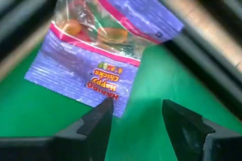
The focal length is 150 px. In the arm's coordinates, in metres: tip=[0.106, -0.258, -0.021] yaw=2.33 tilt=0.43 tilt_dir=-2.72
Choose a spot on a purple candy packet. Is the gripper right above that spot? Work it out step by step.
Purple candy packet: at (100, 53)
Where the gripper would land: (139, 105)
Error right in the image: about -0.029 m
Error up in the image: about 0.036 m
Image right, in the arm's axes = (cos(yaw), sin(yaw)) = (cos(2.33), sin(2.33)) = (-0.688, 0.725)
Image up, in the arm's axes = (-sin(yaw), cos(yaw)) = (-0.725, -0.688)
Move = error right * image right + error up * image up = -0.029 * (-0.688, 0.725) + 0.036 * (-0.725, -0.688) = (-0.006, -0.046) m
Target = tip + move = (0.106, -0.258) + (-0.006, -0.046) = (0.100, -0.304) m
Length of the move = sqrt((-0.006)^2 + (-0.046)^2) = 0.046 m
Lined up (within 0.02 m)? 0.046 >= 0.02, so no
